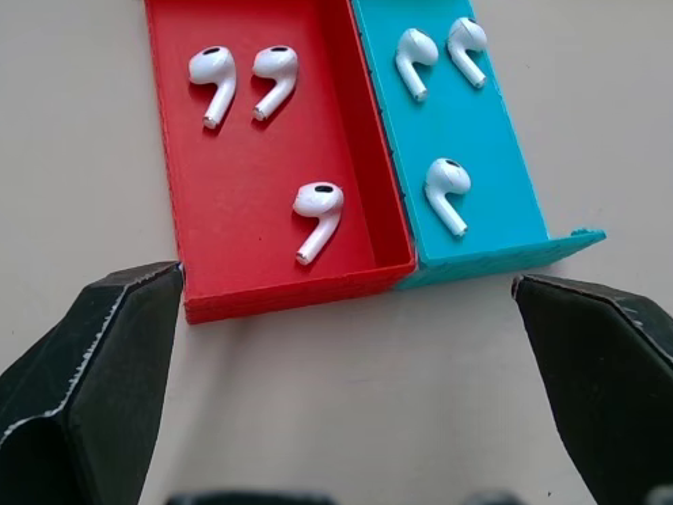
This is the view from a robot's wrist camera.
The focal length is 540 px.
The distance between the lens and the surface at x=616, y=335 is 7.4 cm.
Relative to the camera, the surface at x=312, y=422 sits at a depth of 17.4 cm.
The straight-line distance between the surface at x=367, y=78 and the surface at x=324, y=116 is 2.9 cm.
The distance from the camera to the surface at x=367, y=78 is 18.6 cm.
